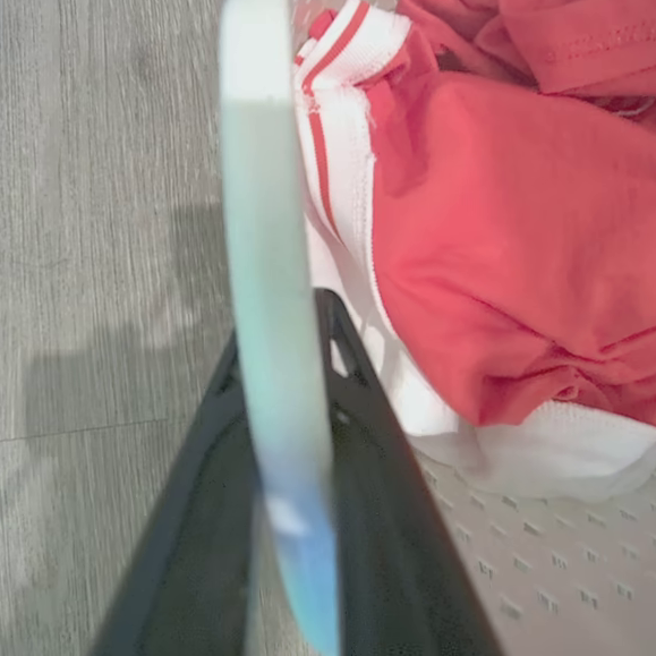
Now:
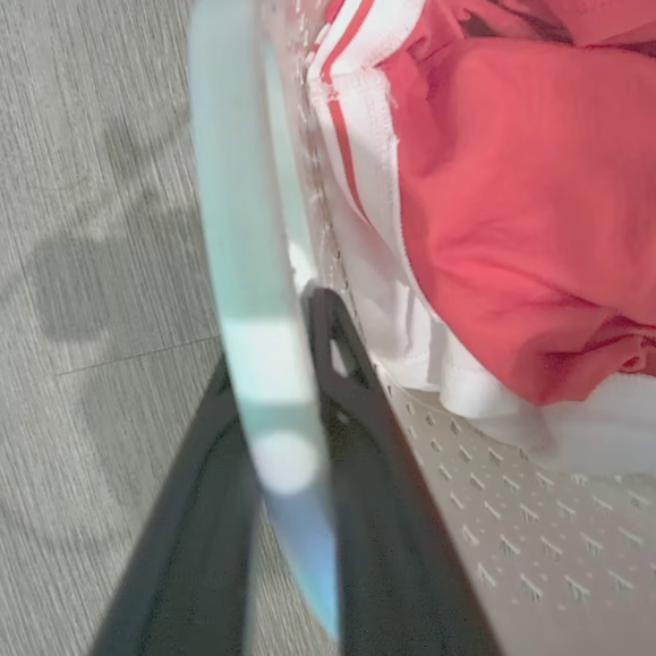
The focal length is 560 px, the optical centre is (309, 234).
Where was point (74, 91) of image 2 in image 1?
[71, 185]
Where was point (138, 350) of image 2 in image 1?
[82, 425]
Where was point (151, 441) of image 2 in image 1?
[76, 519]
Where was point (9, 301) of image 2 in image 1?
out of view
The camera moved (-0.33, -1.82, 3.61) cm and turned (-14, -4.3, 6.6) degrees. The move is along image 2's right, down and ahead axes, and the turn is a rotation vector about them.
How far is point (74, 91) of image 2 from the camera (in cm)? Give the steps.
Match in image 1: (71, 185)
Lens distortion: small
Corrected for the turn = (71, 185) rotated by (14, 4.3, -6.6) degrees = (98, 72)
Shift in x = 98 − 74 = 24 px
Pixels from centre = 98 − 309 = -211 px
Depth = (focal length × move right − pixels from centre × move ahead) ÷ shift = (560 × (-0.33) − (-211) × 3.61) ÷ 24 = (-184.8 − (-761.71)) ÷ 24 = 576.91 ÷ 24 = 24.0 cm
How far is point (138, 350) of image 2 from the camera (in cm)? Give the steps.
Match in image 1: (82, 425)
Lens distortion: small
Corrected for the turn = (82, 425) rotated by (14, 4.3, -6.6) degrees = (154, 299)
Shift in y = 299 − 350 = -51 px
Pixels from centre = 299 − 234 = 65 px
Depth = (focal length × move down − pixels from centre × move ahead) ÷ shift = (560 × (-1.82) − 65 × 3.61) ÷ (-51) = (-1019.2 − 234.65) ÷ (-51) = -1253.85 ÷ (-51) = 24.6 cm
